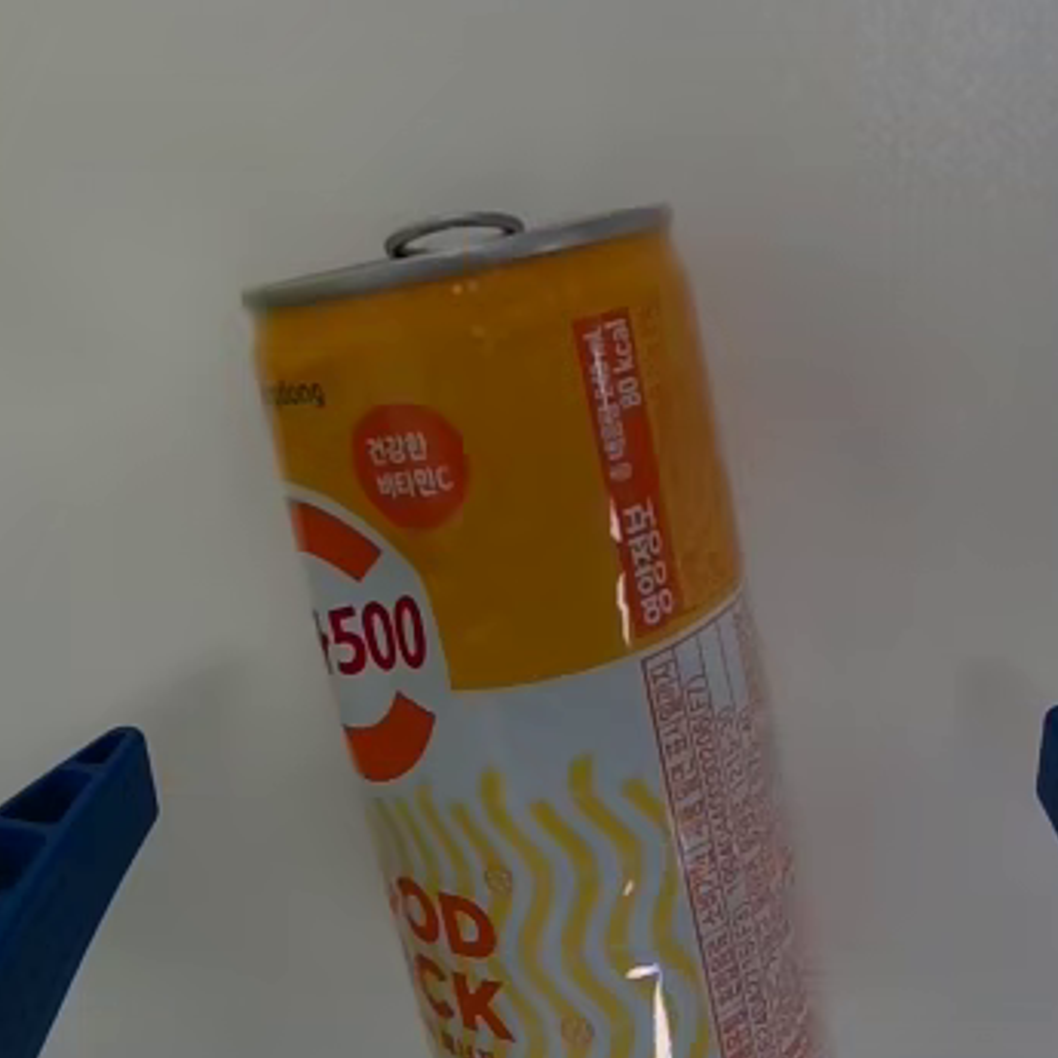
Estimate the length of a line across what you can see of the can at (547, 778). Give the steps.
Physical size: about 4.8 cm
Edge pixels: (370, 814), (766, 735)
Size in the image = sqrt((766 - 370)^2 + (814 - 735)^2) = 404 px
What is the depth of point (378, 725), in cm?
13.9
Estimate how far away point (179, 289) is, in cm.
18.2
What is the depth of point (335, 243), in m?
0.177
